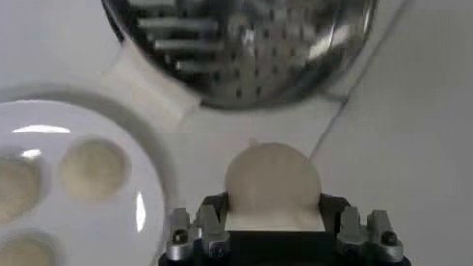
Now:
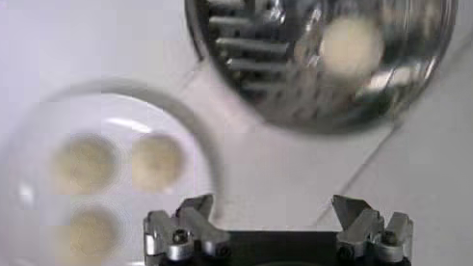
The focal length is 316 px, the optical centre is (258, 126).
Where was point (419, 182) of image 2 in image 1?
hidden
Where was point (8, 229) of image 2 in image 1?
out of view
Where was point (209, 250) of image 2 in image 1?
on the gripper
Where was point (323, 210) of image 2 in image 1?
hidden
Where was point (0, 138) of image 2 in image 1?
out of view
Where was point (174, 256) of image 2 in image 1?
on the gripper
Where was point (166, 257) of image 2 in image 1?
on the gripper
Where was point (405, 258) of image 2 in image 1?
on the gripper
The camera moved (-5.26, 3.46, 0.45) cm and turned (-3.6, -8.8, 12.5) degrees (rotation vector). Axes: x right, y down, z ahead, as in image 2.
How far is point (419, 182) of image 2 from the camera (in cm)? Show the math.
Match in image 1: hidden, so can't triangulate
Depth by eye ≈ 55.5 cm
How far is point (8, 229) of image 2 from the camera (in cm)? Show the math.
Match in image 1: out of view, so can't triangulate
Depth by eye ≈ 44.6 cm
